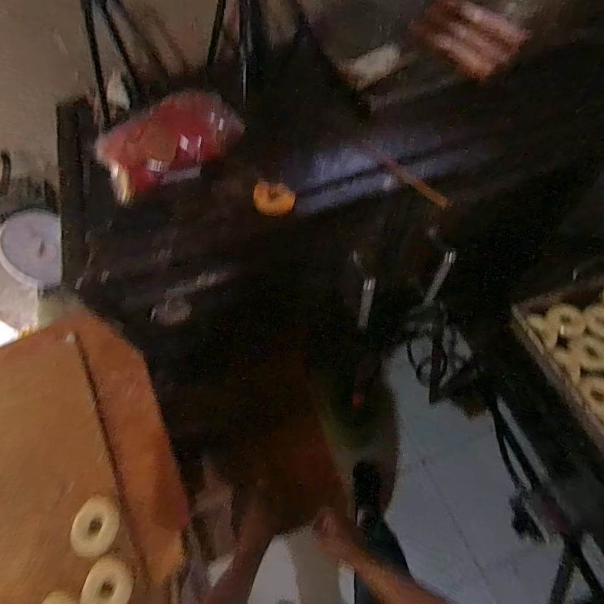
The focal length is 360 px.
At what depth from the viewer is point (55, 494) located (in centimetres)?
73.6

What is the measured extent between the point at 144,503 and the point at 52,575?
0.592 ft

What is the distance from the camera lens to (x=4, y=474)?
75.0 cm

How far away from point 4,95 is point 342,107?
91.6 cm

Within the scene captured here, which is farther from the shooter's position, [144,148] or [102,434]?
[102,434]

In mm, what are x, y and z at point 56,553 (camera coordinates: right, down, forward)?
(-462, 472, 676)

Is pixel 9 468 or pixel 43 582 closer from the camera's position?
pixel 43 582

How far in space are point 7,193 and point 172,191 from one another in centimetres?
52.3

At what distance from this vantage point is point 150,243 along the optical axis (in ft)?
2.371

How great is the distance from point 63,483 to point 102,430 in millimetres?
117

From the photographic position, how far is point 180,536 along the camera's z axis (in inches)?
28.39

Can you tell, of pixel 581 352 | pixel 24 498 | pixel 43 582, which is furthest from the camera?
pixel 581 352

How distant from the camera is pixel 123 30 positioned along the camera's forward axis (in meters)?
0.654

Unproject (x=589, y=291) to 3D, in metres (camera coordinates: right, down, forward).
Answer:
(0.750, -0.027, 0.939)

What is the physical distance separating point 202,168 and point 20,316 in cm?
124.4

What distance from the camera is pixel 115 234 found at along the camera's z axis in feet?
2.228

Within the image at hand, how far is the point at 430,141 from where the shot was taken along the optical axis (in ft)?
2.422

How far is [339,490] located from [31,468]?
757 millimetres

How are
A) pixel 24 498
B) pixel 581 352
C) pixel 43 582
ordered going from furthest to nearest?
pixel 581 352 > pixel 24 498 > pixel 43 582

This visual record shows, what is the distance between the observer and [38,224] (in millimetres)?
927

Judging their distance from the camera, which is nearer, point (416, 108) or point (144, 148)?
point (144, 148)

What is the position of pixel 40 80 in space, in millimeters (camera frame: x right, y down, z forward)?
(-704, -596, 967)

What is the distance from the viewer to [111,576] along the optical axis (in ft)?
2.141
